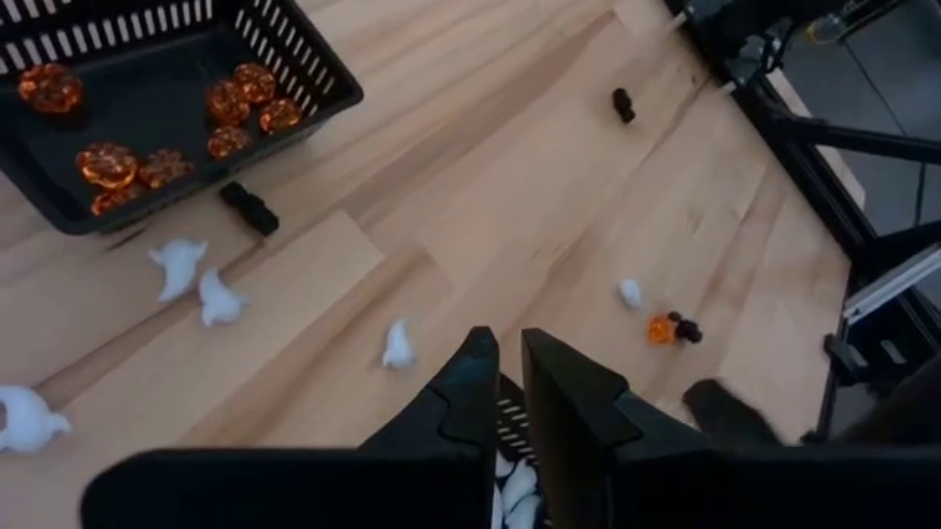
L/R offset to the white ghost at pixel (181, 254) from the tips? Reply in plain English.
6.2 in left.
How far is the orange rounded decoration at pixel (50, 87) from the end of the gripper fingers? Reply in plain English.
About 10.5 in from the orange rounded decoration at pixel (50, 87).
What is the depth gap between the gripper fingertips and the white ghost at pixel (181, 254), along the approach direction only? Reply in plain English.
5.0 in.
